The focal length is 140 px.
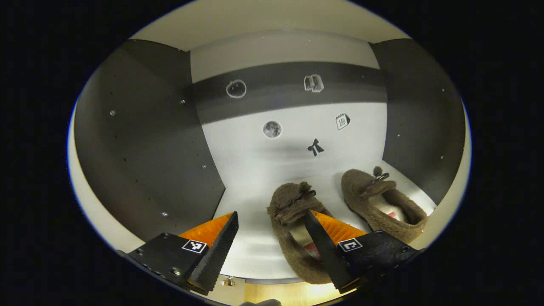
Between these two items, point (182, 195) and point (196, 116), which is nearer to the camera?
point (182, 195)

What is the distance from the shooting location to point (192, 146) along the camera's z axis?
239 mm

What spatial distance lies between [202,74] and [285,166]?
1.080 ft

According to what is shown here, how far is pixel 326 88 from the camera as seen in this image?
255 mm

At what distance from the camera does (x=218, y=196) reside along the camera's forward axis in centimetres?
31.1

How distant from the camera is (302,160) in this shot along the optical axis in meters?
0.33

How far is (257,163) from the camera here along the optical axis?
0.33 meters

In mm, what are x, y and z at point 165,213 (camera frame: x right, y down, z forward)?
(-143, 90, 124)

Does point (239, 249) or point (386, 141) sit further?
point (386, 141)

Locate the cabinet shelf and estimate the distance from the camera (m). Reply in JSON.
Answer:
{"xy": [255, 199], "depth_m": 0.309}

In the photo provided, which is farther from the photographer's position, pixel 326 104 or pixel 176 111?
pixel 326 104

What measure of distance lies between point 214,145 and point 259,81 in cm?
19.7

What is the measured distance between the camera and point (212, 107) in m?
0.27

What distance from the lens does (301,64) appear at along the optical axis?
0.23 metres

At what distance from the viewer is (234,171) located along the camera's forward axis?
1.113 ft

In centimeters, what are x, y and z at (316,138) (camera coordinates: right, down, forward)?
(10.9, -4.5, 30.9)

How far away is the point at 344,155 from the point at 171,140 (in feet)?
1.30

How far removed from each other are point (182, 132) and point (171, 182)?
0.11 m
